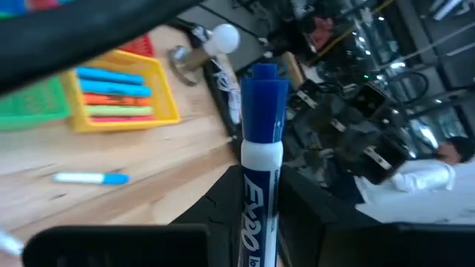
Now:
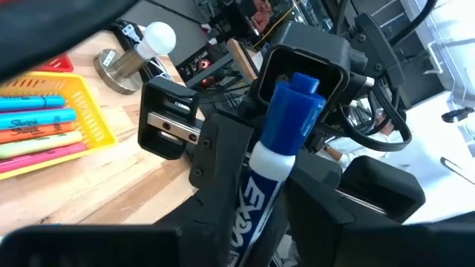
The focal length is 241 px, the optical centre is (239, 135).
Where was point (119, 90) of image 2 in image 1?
[184, 81]
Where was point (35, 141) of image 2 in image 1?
[120, 107]
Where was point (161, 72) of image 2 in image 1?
[220, 70]
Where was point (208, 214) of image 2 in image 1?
on the gripper
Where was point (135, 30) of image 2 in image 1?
[203, 32]
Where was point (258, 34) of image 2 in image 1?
[315, 51]
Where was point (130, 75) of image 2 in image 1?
[195, 69]
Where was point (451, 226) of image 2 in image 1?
on the gripper
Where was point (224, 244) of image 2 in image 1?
on the gripper
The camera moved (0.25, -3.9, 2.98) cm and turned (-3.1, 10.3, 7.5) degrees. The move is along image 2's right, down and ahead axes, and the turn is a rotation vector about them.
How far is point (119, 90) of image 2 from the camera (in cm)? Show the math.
In image 1: (184, 81)
Lens distortion: small
With the camera's turn undone = (184, 81) rotated by (3.1, -10.3, -7.5) degrees = (127, 74)
Disparity in y = 74 − 90 = -16 px
Pixels from centre = 74 − 135 = -61 px
Depth = (focal length × move down − pixels from centre × move ahead) / disparity = (241 × (-3.9) − (-61) × 2.98) / (-16) = (-939.9 − (-181.78)) / (-16) = -758.12 / (-16) = 47.4 cm
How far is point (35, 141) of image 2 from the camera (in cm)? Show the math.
In image 1: (120, 107)
Lens distortion: small
With the camera's turn undone = (120, 107) rotated by (3.1, -10.3, -7.5) degrees = (55, 110)
Disparity in y = 110 − 141 = -31 px
Pixels from centre = 110 − 135 = -25 px
Depth = (focal length × move down − pixels from centre × move ahead) / disparity = (241 × (-3.9) − (-25) × 2.98) / (-31) = (-939.9 − (-74.5)) / (-31) = -865.4 / (-31) = 27.9 cm
